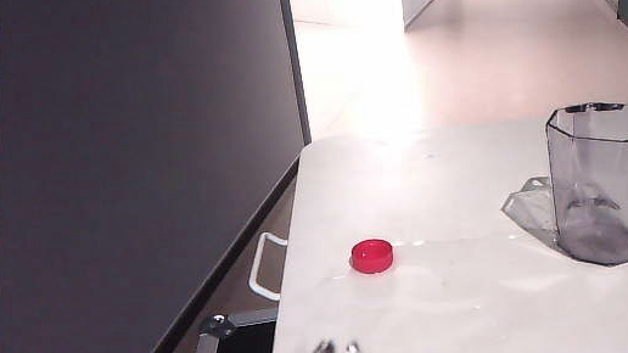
A tally swapped the sizes of the two items. Which item, the small red cap at x=374, y=257 or the mug, did it record as the small one? Answer: the mug
After rotating the image 180 degrees, is the small red cap at x=374, y=257 on the right or left of the mug? Answer: right
Which way should the mug slide to get closer to the centre of the photo, left or right? Answer: left
If the mug were set centered on the small red cap at x=374, y=257, would some of the small red cap at x=374, y=257 still show around it when seen from above? Answer: no
Scanning the photo bottom row first and moving up, which gets encountered later, the small red cap at x=374, y=257 or the mug? Answer: the mug
